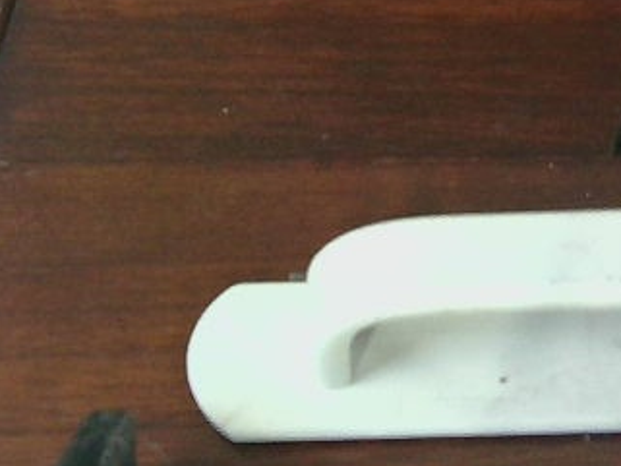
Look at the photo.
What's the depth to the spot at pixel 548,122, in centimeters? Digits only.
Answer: 19.5
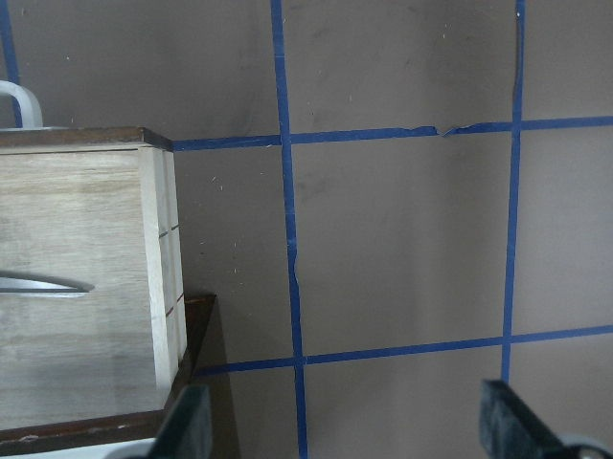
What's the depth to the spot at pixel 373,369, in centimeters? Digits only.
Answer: 49.9
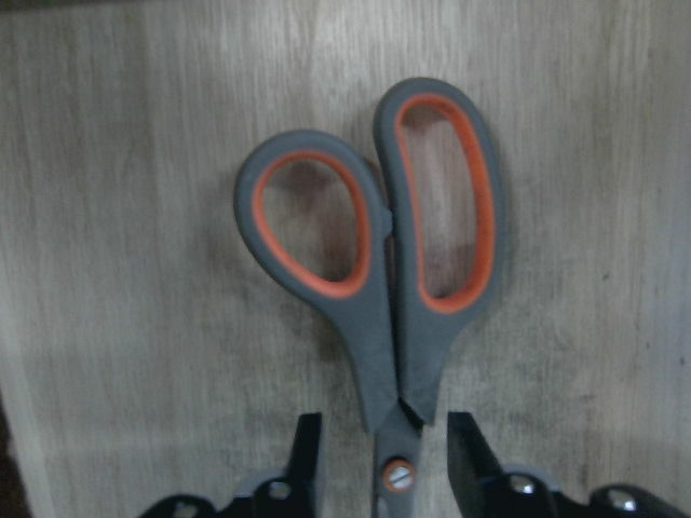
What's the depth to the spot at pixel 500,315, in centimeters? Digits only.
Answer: 16.4
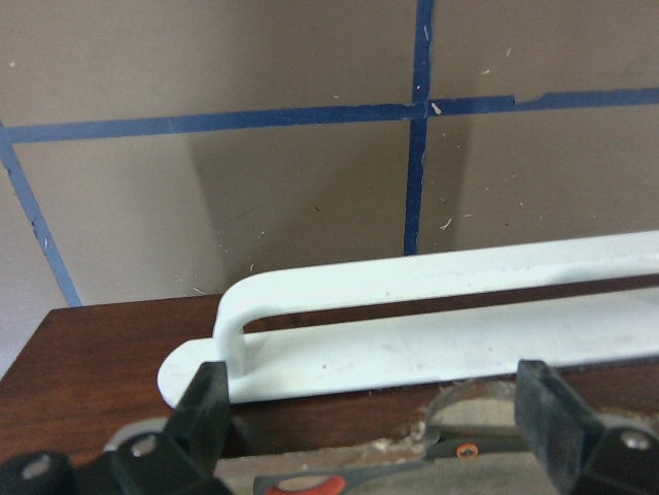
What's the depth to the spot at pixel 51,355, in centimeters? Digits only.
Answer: 21.6
